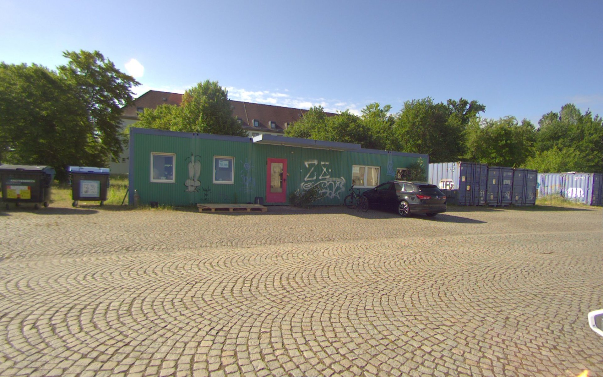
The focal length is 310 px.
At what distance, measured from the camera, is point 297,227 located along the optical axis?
8.73 metres

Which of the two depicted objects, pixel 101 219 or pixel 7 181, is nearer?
pixel 101 219

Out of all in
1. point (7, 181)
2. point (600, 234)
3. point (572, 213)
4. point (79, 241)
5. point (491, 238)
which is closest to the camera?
point (79, 241)

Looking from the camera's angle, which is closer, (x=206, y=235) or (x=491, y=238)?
(x=206, y=235)

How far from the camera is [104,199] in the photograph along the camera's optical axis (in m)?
12.4

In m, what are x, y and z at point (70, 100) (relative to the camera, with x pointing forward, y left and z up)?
(31.51, 23.73, 8.89)

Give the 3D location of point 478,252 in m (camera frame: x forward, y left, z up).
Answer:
(6.37, -3.60, -1.22)

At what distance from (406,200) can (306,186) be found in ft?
15.5

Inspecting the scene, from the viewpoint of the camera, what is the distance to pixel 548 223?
39.4 ft

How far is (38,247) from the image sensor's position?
5.79 metres

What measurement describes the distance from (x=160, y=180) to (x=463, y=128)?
183ft

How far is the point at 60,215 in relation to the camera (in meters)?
8.90

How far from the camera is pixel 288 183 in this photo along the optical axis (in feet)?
49.0

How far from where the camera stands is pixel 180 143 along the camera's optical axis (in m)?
12.8

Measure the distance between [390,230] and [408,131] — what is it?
4122 centimetres

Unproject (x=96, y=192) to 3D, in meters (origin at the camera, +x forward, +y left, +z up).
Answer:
(11.83, 7.92, -0.06)

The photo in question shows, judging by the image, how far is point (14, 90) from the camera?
25320mm

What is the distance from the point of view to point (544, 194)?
2694 centimetres

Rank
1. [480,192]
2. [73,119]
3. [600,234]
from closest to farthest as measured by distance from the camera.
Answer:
[600,234] < [480,192] < [73,119]

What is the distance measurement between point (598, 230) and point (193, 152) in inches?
594

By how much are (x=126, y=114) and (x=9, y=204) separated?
194ft

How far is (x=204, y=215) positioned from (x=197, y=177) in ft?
12.7

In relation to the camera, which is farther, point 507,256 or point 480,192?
point 480,192
